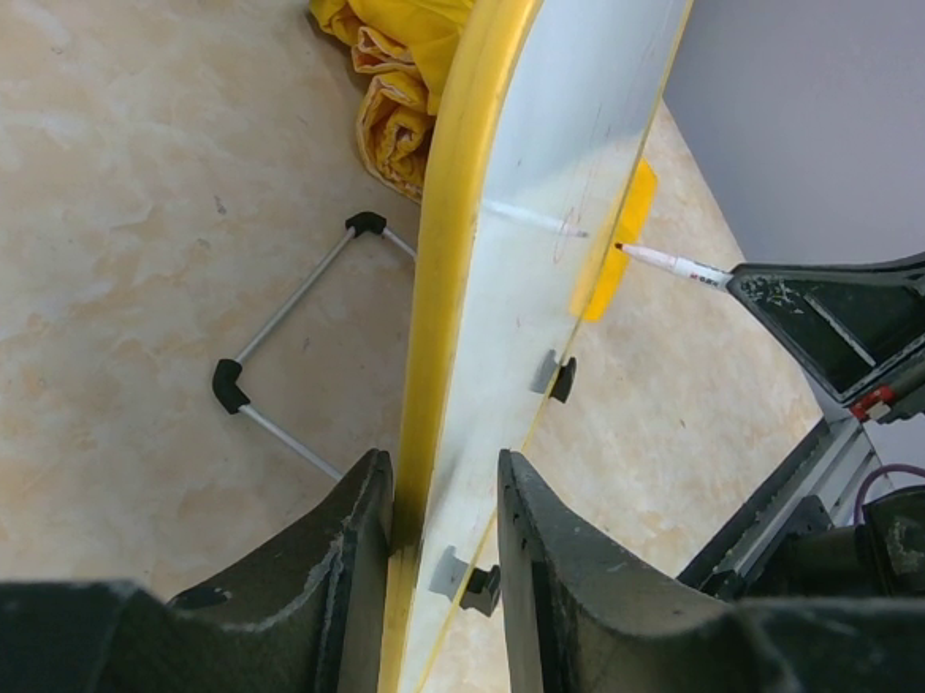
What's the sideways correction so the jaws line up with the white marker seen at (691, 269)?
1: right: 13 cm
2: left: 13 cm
1
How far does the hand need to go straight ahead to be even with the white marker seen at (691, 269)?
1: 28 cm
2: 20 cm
2
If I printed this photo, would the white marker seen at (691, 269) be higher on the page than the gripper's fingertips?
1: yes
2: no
1
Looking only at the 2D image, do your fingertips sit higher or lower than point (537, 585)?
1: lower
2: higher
2
